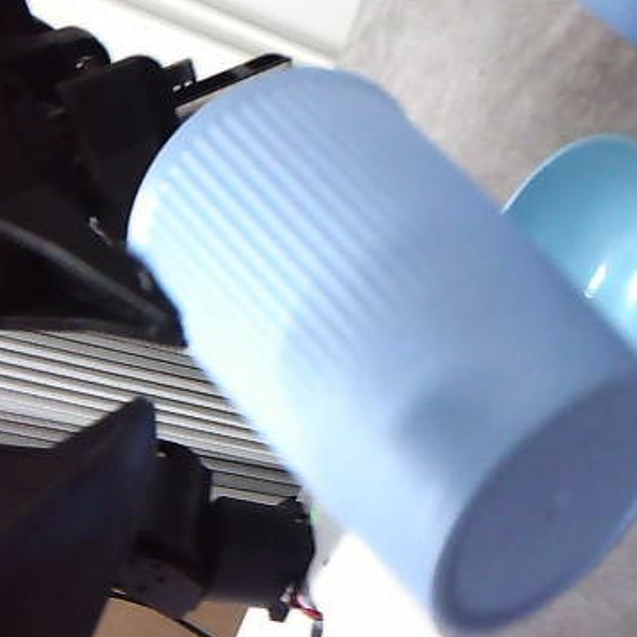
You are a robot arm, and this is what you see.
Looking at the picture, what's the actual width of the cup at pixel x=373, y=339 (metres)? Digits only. 0.066
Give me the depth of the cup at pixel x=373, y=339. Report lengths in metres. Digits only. 0.145
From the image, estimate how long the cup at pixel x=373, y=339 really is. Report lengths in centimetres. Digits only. 12.5
